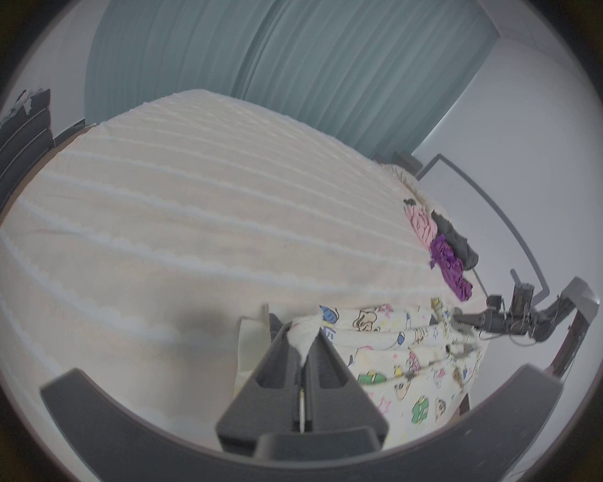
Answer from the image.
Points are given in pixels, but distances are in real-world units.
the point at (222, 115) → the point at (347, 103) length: 107.0 cm
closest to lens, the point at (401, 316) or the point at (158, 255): the point at (158, 255)
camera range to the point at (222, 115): 47.6 cm
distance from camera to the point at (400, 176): 116.4 cm
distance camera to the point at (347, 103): 103.6 cm
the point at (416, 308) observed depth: 23.8 cm
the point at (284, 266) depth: 21.1 cm
